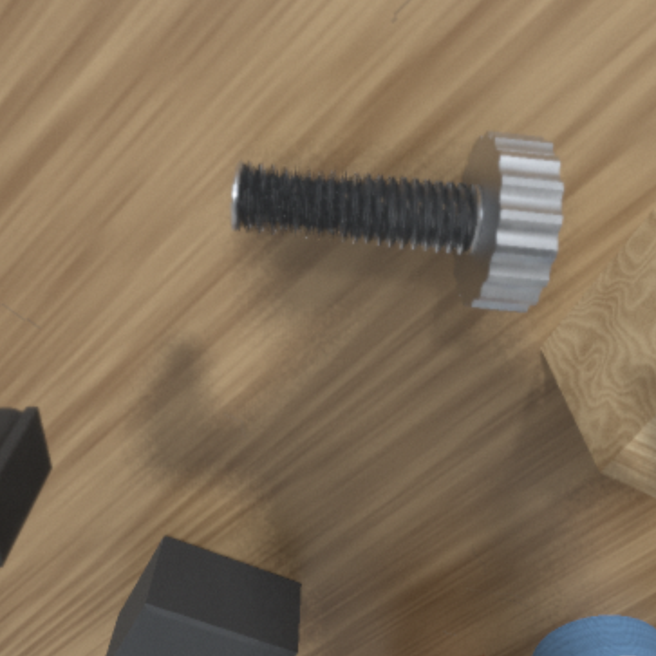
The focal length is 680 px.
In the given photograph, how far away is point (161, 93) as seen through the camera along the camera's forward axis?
0.150m

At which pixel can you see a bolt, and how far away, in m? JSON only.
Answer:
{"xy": [438, 215], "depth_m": 0.139}

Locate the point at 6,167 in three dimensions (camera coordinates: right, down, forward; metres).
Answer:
(-0.077, -0.039, 0.160)

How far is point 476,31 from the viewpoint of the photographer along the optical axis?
14.2 cm

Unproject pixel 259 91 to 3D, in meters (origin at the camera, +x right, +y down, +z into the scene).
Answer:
(-0.016, -0.054, 0.149)

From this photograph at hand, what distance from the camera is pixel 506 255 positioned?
130 millimetres

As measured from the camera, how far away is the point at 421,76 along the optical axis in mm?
147

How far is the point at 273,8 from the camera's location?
14.0 centimetres

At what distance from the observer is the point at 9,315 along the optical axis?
183 millimetres

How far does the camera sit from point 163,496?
219 mm

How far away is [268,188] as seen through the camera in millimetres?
137
